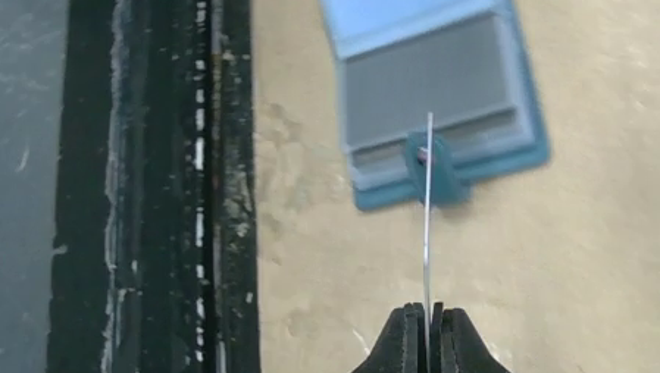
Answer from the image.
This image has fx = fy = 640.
> So how far away from us is pixel (291,291) in this picture?
~0.354 meters
> Estimate the distance that separates pixel (291,291) and pixel (396,257).
~0.064 meters
> depth of pixel (574,222)
~0.284 meters
> Straight-line distance, pixel (127,316) to pixel (52,213)?
~0.093 meters
